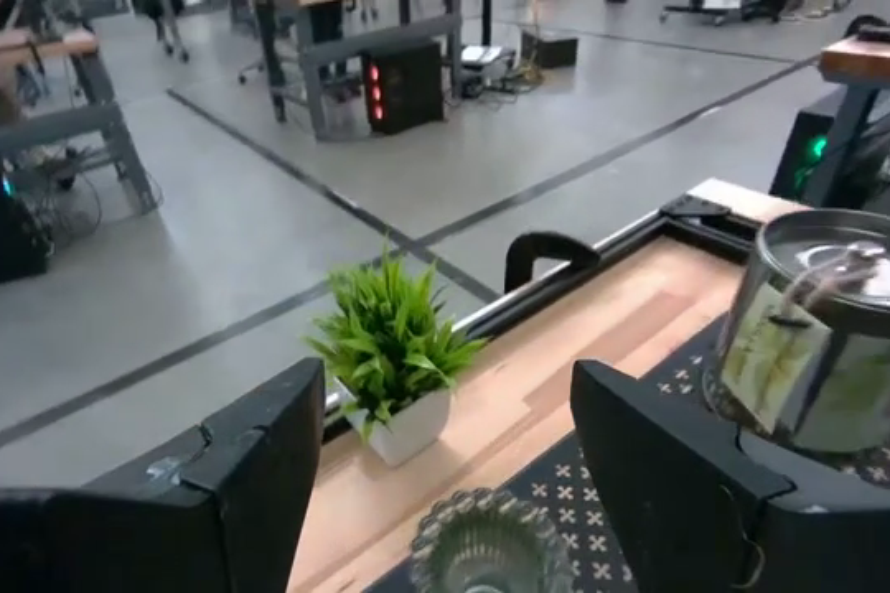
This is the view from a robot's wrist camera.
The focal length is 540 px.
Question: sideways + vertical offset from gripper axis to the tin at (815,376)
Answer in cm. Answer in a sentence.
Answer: Shift 15.2 centimeters right and 4.3 centimeters down.

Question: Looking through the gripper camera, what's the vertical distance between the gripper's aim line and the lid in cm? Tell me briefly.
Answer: 0.2 centimeters up in the wrist view.

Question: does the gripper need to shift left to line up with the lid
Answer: No

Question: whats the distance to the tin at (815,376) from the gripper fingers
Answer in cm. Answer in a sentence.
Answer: That's about 18.1 centimeters.

